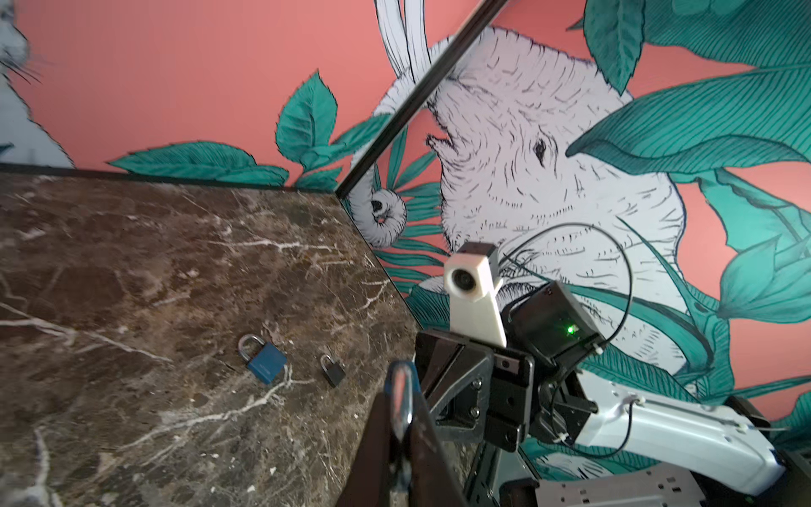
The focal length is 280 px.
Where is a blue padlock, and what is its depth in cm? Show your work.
Position in the image: (266, 365)
Edges: (240, 338), (278, 373)
Size in pixels = sqrt((278 - 240)^2 + (373 - 338)^2) = 52 px
Actual size: about 7.3 cm
Distance from the camera = focal length * actual size / size in pixels = 280 * 7.3 / 52 = 39.3 cm
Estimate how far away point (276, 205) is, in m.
0.644
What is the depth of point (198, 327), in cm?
38.8
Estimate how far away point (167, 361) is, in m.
0.343
